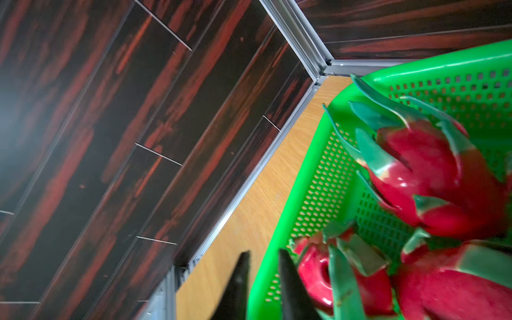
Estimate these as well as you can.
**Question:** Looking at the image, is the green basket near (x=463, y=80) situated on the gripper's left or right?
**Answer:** right

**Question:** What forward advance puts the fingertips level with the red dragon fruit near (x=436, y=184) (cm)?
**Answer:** 6.4 centimetres

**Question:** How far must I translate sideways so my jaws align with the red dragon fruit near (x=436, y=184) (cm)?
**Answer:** 14.8 centimetres to the right

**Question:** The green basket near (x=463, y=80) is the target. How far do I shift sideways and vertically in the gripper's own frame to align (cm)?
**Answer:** 20.3 centimetres to the right, then 7.3 centimetres up

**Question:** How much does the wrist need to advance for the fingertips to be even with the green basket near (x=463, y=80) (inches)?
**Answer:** 5.2 inches

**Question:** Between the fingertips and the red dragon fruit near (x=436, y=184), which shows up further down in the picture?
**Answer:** the fingertips

